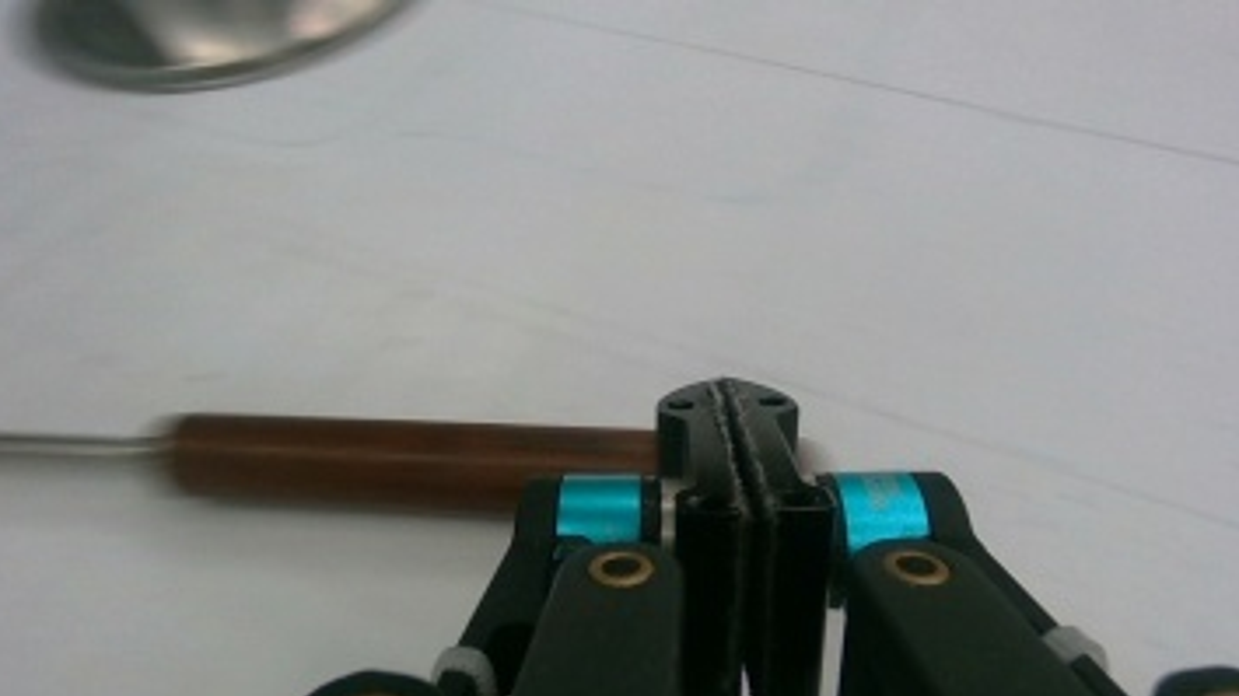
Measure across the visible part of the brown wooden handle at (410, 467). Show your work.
True size ≈ 1.6 cm
Opposite edges: (409, 505), (412, 425)
Size in the image = √((412 - 409)² + (505 - 425)²) = 80 px
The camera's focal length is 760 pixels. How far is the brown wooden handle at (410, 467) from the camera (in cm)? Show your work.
Distance = focal length · true size / size in the image = 760 · 1.6 / 80 = 15.2 cm
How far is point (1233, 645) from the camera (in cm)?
13.0
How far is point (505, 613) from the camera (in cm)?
7.4
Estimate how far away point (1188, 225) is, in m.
0.193
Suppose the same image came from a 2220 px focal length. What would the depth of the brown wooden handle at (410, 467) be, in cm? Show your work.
Distance = focal length · true size / size in the image = 2220 · 1.6 / 80 = 44.4 cm
